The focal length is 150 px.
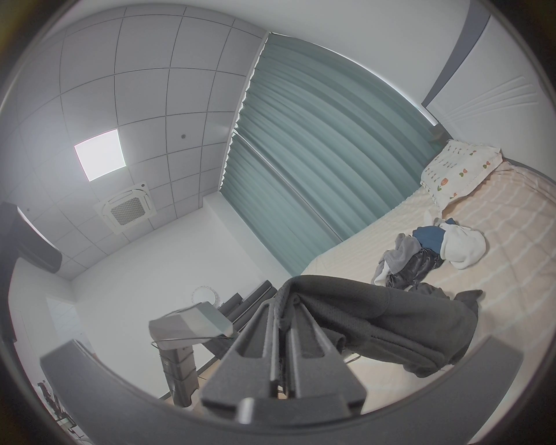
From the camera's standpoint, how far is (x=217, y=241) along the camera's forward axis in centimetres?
334.2

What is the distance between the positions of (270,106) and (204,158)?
4.913 ft

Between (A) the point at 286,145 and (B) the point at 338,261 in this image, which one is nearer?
(B) the point at 338,261

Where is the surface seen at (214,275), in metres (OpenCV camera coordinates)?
(-1.334, 1.114, 2.969)

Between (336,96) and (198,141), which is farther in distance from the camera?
(198,141)

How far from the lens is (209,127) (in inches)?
79.64

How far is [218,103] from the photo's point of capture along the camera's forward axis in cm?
177.1

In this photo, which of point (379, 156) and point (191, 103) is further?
point (191, 103)

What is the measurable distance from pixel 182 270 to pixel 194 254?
427 millimetres

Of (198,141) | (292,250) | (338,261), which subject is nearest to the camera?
(338,261)

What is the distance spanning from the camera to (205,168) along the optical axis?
8.870 feet

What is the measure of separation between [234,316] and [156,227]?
2.541 m

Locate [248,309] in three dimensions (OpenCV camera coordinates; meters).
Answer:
(-0.536, 1.626, 2.573)

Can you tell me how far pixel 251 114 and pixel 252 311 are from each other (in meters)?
3.319

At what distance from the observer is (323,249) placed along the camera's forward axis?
2.337 m

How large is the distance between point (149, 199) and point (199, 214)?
4.607 ft

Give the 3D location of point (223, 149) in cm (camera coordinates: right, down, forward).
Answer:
(-104.9, -141.3, 265.8)

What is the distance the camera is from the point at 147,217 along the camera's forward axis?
2.383 m

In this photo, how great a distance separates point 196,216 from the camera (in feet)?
11.328

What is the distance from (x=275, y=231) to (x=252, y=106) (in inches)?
86.49

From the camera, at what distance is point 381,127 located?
45.13 inches

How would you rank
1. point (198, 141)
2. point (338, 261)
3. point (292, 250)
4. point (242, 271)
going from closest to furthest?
point (338, 261) → point (198, 141) → point (292, 250) → point (242, 271)

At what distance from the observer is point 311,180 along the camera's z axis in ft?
6.371
